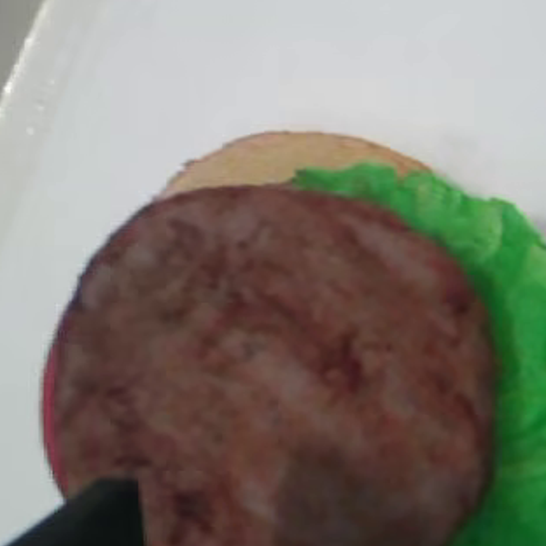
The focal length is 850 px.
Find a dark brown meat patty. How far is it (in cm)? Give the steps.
Location: (272, 356)
Endpoints: (52, 372), (490, 445)
Size in the image = √((490 - 52)² + (445 - 372)²) = 444 px
Real size ≈ 8.7 cm
Depth = focal length · real size / size in the image = 850 · 8.7 / 444 = 16.7 cm
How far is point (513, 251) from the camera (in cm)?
16.8
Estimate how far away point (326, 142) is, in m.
0.183
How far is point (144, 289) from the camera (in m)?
0.161
